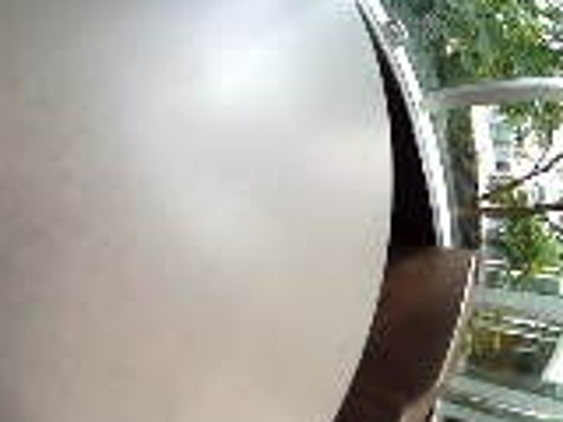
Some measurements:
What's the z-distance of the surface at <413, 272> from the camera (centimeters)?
93.4cm
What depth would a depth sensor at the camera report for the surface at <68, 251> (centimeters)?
5.4cm
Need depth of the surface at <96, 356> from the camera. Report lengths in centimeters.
5.6cm
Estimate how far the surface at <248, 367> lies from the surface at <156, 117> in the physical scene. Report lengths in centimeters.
10.1cm
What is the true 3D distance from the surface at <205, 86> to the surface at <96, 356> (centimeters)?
9.9cm
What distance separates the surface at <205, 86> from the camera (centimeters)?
9.2cm
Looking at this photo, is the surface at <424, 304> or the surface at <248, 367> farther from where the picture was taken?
the surface at <424, 304>
